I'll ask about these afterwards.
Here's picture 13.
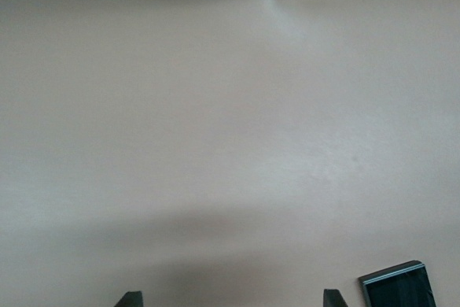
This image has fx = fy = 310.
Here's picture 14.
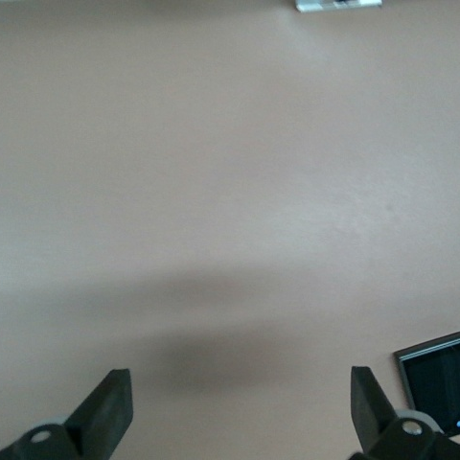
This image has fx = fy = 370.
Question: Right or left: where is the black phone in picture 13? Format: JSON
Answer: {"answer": "right"}

